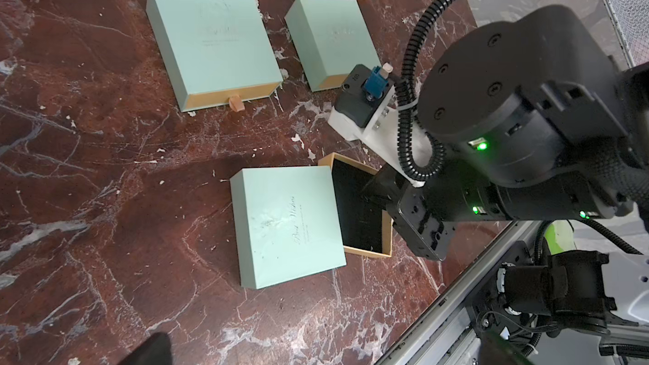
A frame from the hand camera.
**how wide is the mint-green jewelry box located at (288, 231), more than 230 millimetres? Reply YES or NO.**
NO

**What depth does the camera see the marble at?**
~213 millimetres

